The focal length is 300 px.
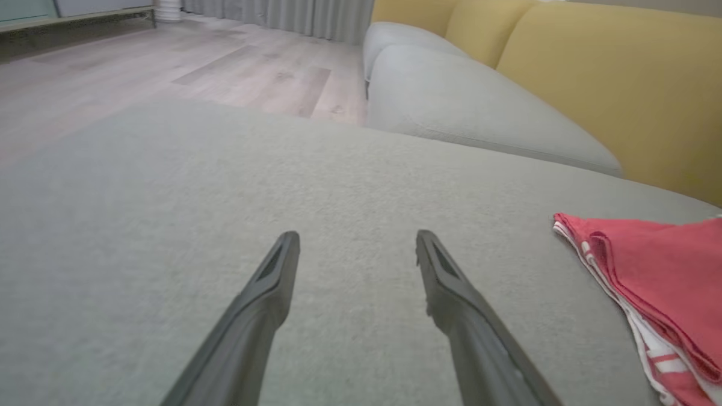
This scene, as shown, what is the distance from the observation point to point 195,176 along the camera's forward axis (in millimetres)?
258

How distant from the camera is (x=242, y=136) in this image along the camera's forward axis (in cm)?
33.5

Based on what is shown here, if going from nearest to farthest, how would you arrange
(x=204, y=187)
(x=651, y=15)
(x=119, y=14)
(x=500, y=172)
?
(x=204, y=187) → (x=500, y=172) → (x=651, y=15) → (x=119, y=14)

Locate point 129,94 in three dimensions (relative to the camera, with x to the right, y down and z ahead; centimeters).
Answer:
(-101.7, -48.0, 125.5)

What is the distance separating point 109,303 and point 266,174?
6.15 inches

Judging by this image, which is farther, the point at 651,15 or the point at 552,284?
the point at 651,15

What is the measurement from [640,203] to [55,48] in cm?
258.4

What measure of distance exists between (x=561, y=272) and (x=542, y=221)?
0.07m

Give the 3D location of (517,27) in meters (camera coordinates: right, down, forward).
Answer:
(0.734, -0.822, 1.390)

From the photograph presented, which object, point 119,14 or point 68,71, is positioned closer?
point 68,71

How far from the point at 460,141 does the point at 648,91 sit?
51.7cm

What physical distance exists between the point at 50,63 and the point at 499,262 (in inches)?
85.19

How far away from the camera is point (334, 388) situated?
0.15m

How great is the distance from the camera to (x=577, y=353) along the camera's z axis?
18.5cm

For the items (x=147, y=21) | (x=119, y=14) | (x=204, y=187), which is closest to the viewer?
(x=204, y=187)

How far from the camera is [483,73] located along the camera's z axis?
1.10m

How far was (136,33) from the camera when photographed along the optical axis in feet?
6.88

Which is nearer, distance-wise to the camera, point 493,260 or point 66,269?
point 66,269

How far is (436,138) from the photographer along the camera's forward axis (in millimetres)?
618

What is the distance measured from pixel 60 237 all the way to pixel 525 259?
347mm

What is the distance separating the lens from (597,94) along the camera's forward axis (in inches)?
33.46

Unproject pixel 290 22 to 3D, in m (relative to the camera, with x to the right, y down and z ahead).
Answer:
(-0.788, -2.016, 3.304)

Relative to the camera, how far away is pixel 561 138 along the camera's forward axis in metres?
0.67
